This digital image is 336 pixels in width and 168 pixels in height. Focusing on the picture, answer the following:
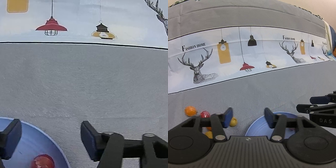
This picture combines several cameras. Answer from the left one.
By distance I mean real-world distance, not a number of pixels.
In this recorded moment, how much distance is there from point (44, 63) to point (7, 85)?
9.1cm

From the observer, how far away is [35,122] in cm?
27.0

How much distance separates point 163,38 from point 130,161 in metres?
0.39

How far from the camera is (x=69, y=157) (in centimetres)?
23.7

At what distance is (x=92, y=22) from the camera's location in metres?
0.49

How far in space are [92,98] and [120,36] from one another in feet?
0.77

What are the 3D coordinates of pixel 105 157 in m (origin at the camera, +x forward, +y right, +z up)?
(0.075, 0.010, -0.031)

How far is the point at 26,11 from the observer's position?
1.540 feet

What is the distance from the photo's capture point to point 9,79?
1.073 ft

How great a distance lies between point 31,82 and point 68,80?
2.68 inches

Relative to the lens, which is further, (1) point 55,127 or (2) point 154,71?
(2) point 154,71

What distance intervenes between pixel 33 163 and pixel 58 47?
0.28 meters

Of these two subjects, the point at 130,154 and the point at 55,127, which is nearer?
the point at 130,154

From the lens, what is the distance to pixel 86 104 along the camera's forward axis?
1.008 feet

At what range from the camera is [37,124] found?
0.882 feet

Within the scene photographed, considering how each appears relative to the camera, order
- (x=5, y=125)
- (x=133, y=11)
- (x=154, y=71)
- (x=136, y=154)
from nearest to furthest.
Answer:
1. (x=136, y=154)
2. (x=5, y=125)
3. (x=154, y=71)
4. (x=133, y=11)

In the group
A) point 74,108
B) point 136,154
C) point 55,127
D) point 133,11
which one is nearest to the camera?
point 136,154

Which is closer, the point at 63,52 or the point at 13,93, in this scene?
the point at 13,93

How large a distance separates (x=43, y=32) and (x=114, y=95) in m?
0.25

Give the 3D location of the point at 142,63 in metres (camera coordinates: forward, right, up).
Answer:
(0.409, 0.135, 0.047)

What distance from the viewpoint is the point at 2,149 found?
0.275 feet

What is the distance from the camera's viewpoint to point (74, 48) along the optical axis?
41.6cm

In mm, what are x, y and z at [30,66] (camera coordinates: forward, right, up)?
(358, -107, 36)
